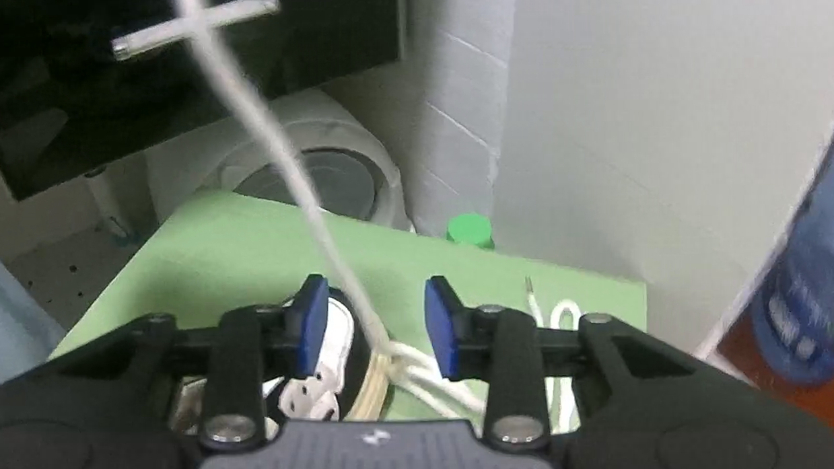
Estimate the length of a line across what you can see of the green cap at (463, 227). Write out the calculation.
Real span ≈ 4.7 cm
Edges: (447, 224), (491, 233)
Apparent span = sqrt((491 - 447)^2 + (233 - 224)^2) = 45 px
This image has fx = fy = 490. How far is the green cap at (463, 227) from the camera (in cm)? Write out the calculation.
Depth = focal length * real span / apparent span = 490 * 4.7 / 45 = 51.2 cm
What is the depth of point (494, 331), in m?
0.097
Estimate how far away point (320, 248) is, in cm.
41.5
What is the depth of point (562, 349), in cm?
8.8
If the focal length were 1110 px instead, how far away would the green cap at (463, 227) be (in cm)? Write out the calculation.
Depth = focal length * real span / apparent span = 1110 * 4.7 / 45 = 115.9 cm
